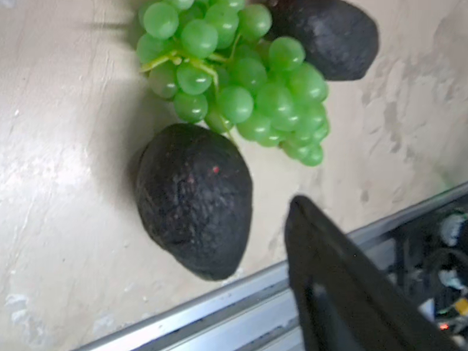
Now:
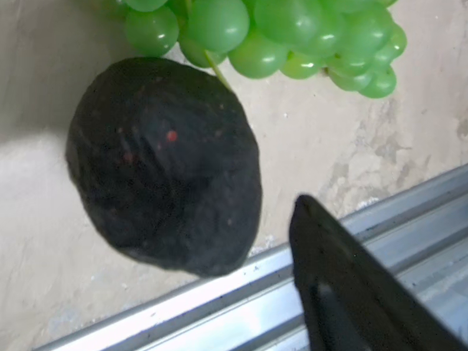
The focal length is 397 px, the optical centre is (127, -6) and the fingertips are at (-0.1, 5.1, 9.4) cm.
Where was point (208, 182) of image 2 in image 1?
[234, 200]
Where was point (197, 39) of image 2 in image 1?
[222, 114]
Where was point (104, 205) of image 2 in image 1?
[167, 214]
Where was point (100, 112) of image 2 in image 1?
[171, 153]
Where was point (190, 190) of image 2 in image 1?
[224, 205]
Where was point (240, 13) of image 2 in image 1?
[249, 100]
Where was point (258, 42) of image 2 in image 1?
[256, 118]
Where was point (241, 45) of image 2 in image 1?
[247, 119]
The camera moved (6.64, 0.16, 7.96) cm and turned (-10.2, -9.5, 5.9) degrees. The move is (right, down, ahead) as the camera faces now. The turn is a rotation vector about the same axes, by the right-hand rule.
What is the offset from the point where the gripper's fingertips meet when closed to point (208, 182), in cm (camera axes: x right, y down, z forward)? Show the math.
Match in image 1: (234, 200)
Lens distortion: small
With the camera's turn undone = (234, 200) rotated by (10.2, 9.5, -5.9) degrees = (315, 112)
Parallax in x = 315 − 208 = 107 px
Pixels from centre = 315 − 127 = 188 px
Depth = (focal length × move right − pixels from centre × move ahead) ÷ parallax = (397 × 6.64 − 188 × 7.96) ÷ 107 = (2636.08 − 1496.48) ÷ 107 = 1139.6 ÷ 107 = 10.7 cm
Right of the camera ≈ 2.2 cm
Down from the camera ≈ 4.8 cm
From the fingertips = (right, down, depth) − fingertips = (2.2, 4.8, 10.7) − (-0.1, 5.1, 9.4) = (2.3, -0.3, 1.3) cm
Between the fingers? maybe
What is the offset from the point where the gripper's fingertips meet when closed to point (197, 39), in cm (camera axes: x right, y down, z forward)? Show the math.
Match in image 1: (222, 114)
Lens distortion: small
With the camera's turn undone = (222, 114) rotated by (10.2, 9.5, -5.9) degrees = (299, 31)
Parallax in x = 299 − 197 = 102 px
Pixels from centre = 299 − 127 = 172 px
Depth = (focal length × move right − pixels from centre × move ahead) ÷ parallax = (397 × 6.64 − 172 × 7.96) ÷ 102 = (2636.08 − 1369.12) ÷ 102 = 1266.96 ÷ 102 = 12.4 cm
Right of the camera = (x − centre x) × depth ÷ focal length = (197 − 127) × 12.4 ÷ 397 = 2.2 cm
Down from the camera = (y − centre y) × depth ÷ focal length = (39 − (-6)) × 12.4 ÷ 397 = 1.4 cm
From the fingertips = (right, down, depth) − fingertips = (2.2, 1.4, 12.4) − (-0.1, 5.1, 9.4) = (2.3, -3.7, 3.0) cm
Between the fingers? no
